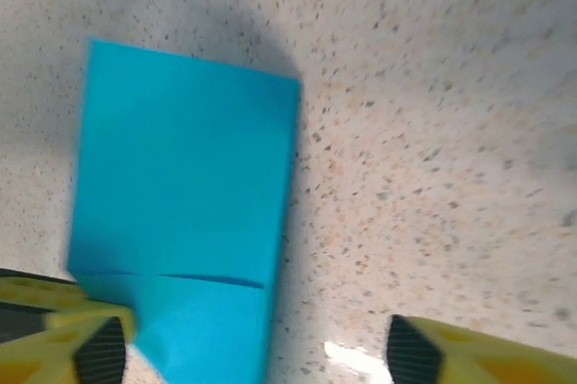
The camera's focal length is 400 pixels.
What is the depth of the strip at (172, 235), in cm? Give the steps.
True size ≈ 14.8 cm
Edges: (154, 368), (197, 58)
Size in pixels = sqrt((197 - 154)^2 + (368 - 58)^2) = 313 px
Depth = focal length * true size / size in pixels = 400 * 14.8 / 313 = 18.9 cm
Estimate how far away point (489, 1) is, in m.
0.141
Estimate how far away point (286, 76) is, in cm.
19.4
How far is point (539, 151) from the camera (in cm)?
13.4
